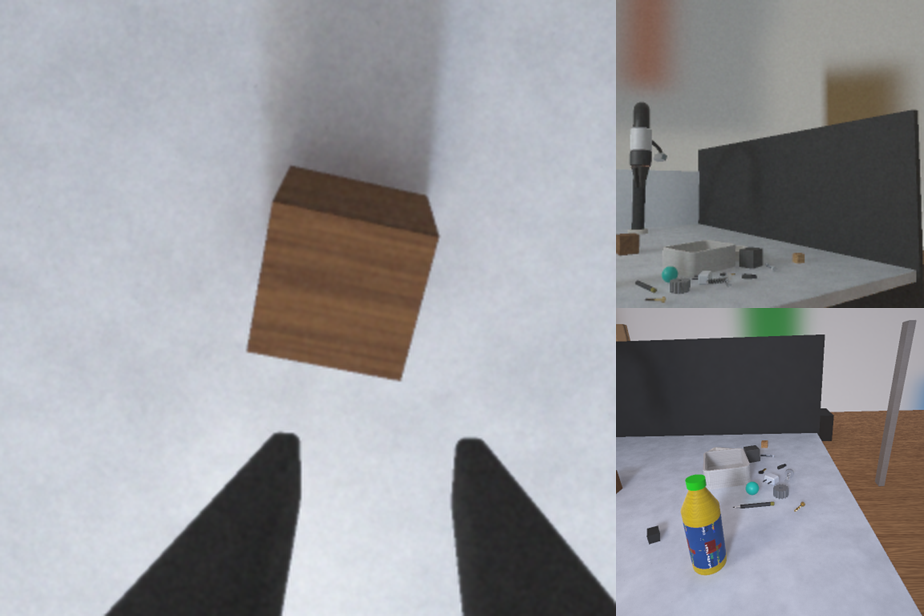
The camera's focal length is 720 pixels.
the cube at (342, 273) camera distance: 26 centimetres
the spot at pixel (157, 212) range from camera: 33 centimetres
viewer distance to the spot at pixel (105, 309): 35 centimetres
